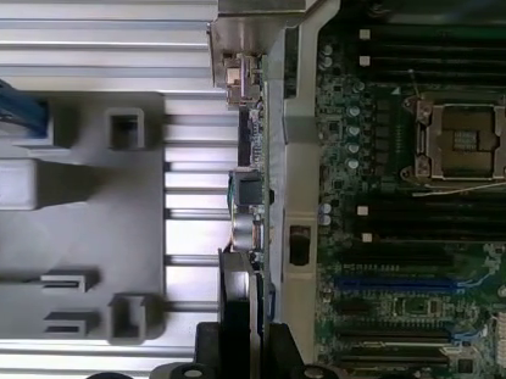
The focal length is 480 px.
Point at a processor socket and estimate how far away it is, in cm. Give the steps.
Pixel: (467, 137)
Edges: (462, 185), (465, 97)
Size in the image = √((465 - 462)² + (185 - 97)²) = 88 px
True size ≈ 6.9 cm
Depth = focal length × true size / size in the image = 480 × 6.9 / 88 = 37.6 cm
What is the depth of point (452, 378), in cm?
38.4
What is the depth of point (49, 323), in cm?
37.9
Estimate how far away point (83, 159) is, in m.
0.40
